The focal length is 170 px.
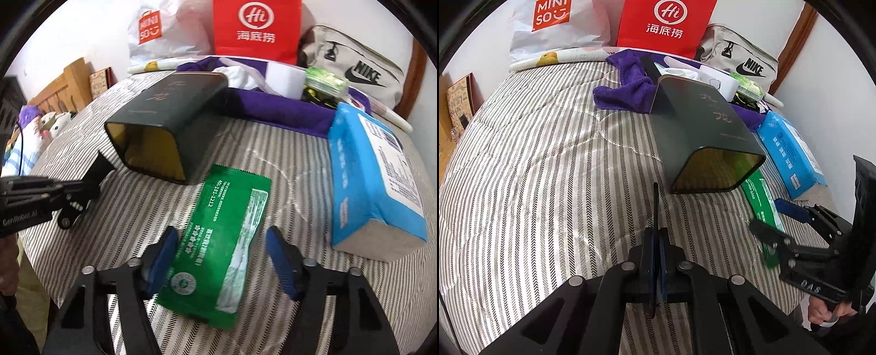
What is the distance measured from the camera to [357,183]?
0.296 feet

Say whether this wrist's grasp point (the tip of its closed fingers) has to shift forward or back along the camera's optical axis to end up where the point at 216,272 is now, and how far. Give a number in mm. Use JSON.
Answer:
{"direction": "back", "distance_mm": 25}

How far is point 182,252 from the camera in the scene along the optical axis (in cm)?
11.2

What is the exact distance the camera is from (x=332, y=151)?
0.16 metres

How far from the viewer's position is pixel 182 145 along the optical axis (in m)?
0.12

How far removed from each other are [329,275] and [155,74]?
51.2cm

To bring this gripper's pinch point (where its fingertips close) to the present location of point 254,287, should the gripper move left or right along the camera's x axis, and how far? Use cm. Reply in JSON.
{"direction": "right", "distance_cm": 2.1}

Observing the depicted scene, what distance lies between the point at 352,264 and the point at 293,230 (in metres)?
0.07

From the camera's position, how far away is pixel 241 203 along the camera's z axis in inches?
5.34

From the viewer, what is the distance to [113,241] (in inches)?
4.56

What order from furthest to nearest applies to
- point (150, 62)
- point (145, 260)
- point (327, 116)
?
point (150, 62) → point (327, 116) → point (145, 260)

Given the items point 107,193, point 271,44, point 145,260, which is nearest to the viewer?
point 145,260

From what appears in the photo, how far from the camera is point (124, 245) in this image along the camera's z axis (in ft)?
0.38

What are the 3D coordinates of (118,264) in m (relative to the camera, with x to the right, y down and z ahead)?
(-0.083, 0.062, 0.105)

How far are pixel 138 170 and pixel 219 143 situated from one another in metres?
0.09

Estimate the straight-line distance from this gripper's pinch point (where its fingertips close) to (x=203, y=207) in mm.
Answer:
25

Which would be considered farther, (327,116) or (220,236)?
(327,116)

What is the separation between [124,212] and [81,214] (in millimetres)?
60

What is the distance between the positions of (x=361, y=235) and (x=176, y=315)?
13.5 centimetres

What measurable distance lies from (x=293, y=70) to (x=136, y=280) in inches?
11.13

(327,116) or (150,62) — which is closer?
(327,116)

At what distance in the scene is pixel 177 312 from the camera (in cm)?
8.8

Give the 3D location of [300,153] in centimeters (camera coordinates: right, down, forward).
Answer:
(8.7, -3.6, 17.2)

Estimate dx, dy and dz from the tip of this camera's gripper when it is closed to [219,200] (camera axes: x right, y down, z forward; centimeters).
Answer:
(-0.3, -2.5, 0.8)

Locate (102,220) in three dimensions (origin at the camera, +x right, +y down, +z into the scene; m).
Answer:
(-0.112, 0.033, 0.126)

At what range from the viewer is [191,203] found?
0.14 meters

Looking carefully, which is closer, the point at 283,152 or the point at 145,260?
the point at 145,260
